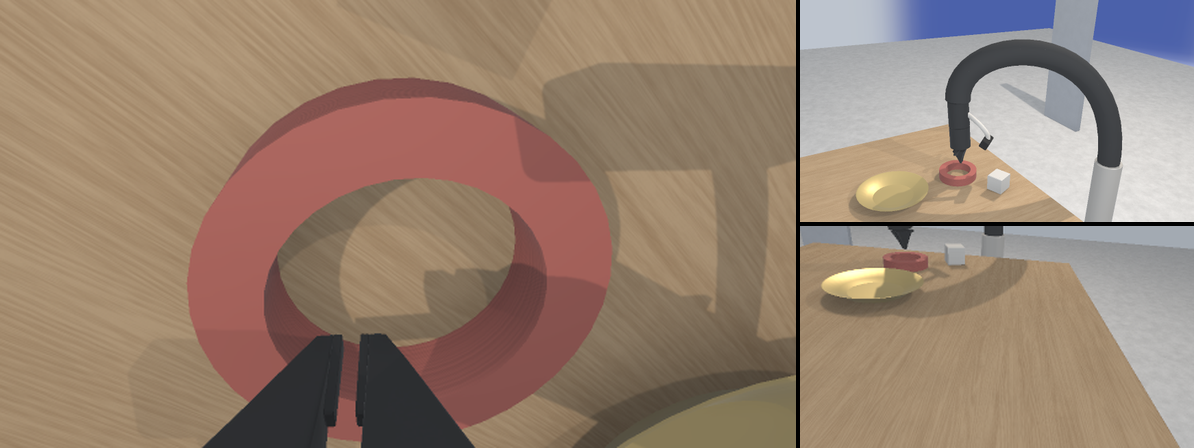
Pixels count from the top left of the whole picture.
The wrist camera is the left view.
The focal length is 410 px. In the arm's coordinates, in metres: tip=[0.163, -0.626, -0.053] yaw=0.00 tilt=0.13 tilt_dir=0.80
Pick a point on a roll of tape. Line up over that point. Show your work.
Roll of tape: pixel (383, 149)
Going straight down, the gripper lands at: (350, 245)
Gap right in the picture ≈ 0.009 m
Gap up in the picture ≈ 0.039 m
Picture right, in the arm's axes = (cos(yaw), sin(yaw)) = (cos(0.00), sin(0.00)) = (1.000, 0.000)
Picture up, in the arm's axes = (-sin(yaw), cos(yaw)) = (0.000, 1.000)
Move = gap right * picture right + gap up * picture up = 0.009 * (1.000, 0.000) + 0.039 * (0.000, 1.000) = (0.009, 0.039) m
New position = tip + move = (0.163, -0.626) + (0.009, 0.039) = (0.172, -0.587) m
Distance to move = sqrt(0.009^2 + 0.039^2) = 0.040 m
Lined up before the move (within 0.02 m)? 0.040 >= 0.02, so no
